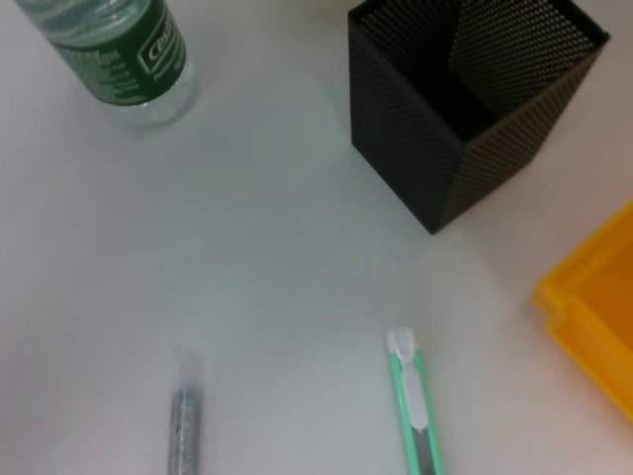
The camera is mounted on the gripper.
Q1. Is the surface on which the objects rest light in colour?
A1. Yes, the surface is light in colour.

Q2. Estimate the camera's range to the spot at pixel (170, 395).
A2. 30.0 cm

Q3. Need the closer of the spot at pixel (307, 188) and the spot at pixel (545, 72) to the camera.
A3. the spot at pixel (545, 72)

Q4. The spot at pixel (354, 387) nearer to the lens than the spot at pixel (235, 106)? True or false?
A4. true

Q5. The pen holder at (469, 109) — depth?
A5. 32.8 cm

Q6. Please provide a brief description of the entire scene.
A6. The photo shows a pale surface with a black mesh holder, a clear bottle with a green label, and part of an orange-yellow plastic container at the right edge. Near the bottom are a slim, pen-like object and a green and white handheld item, both partly cut off by the frame.

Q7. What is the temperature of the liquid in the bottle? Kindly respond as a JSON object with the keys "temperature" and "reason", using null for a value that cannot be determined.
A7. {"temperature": null, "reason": "The temperature of the liquid cannot be determined from the photo."}

